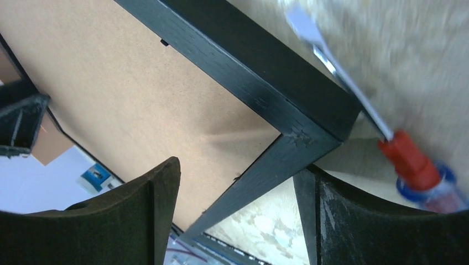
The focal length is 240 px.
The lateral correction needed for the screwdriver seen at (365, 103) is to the right.
